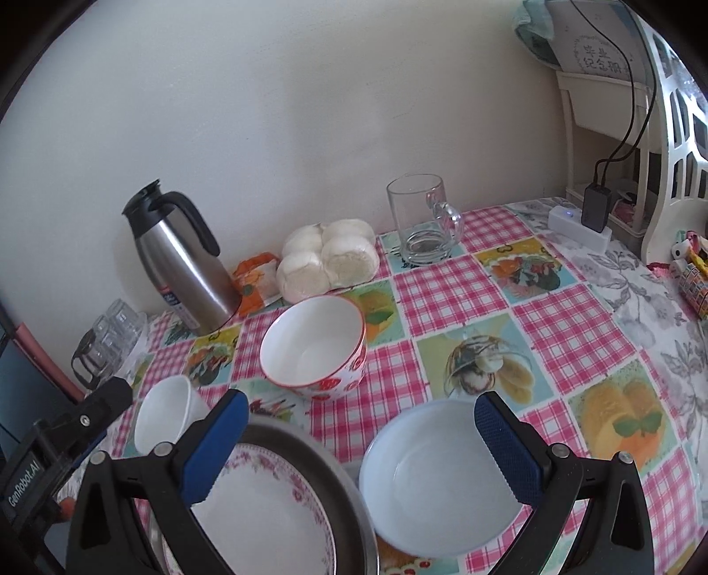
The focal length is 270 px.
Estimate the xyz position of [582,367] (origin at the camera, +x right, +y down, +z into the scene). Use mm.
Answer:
(225, 56, 200)

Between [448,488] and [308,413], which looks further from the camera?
[308,413]

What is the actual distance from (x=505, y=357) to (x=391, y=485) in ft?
0.544

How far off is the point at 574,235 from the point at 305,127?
1.580 feet

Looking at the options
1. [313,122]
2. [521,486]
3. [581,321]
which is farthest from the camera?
[313,122]

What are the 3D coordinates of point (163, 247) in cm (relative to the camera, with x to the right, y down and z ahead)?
(-30.6, -10.1, 33.5)

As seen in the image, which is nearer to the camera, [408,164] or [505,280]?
[505,280]

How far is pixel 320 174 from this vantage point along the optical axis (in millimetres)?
443

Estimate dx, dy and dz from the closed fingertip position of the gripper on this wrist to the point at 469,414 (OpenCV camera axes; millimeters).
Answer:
(79, 38, 46)

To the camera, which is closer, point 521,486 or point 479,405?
point 521,486

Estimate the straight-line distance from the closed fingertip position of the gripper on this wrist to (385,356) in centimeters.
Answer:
16.9

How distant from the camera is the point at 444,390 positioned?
0.800 ft

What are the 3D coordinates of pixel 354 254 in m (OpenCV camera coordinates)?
(-0.006, -0.076, 0.354)

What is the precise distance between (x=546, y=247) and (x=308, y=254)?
0.356 metres

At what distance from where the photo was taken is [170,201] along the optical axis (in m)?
0.302

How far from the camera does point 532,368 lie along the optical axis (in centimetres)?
22.5

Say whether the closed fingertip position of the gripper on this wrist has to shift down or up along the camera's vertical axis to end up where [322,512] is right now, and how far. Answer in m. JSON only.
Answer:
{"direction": "down", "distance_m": 0.094}

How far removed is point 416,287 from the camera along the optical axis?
0.357m

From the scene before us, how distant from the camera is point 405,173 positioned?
0.451m

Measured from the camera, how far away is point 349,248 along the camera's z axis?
35.3cm

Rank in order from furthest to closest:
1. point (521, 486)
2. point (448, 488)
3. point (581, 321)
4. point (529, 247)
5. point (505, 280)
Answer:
point (529, 247) > point (505, 280) > point (581, 321) > point (448, 488) > point (521, 486)

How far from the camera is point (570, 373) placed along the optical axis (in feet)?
0.667

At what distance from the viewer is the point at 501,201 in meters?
0.482

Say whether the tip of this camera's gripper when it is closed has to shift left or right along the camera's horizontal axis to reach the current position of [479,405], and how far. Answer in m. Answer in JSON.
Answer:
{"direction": "right", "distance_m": 0.048}

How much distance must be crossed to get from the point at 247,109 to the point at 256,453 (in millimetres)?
504

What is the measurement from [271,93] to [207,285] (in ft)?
1.145

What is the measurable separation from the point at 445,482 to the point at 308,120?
0.522 m
